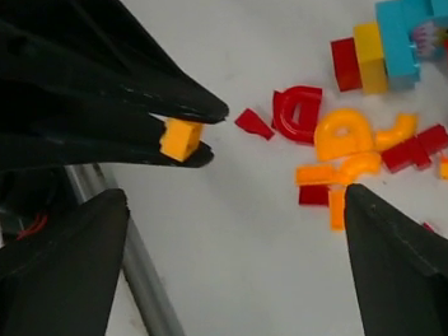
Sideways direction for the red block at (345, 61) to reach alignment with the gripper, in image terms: left.
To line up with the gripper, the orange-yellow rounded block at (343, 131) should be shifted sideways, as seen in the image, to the left.
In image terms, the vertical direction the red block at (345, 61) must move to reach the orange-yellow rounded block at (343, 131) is down.
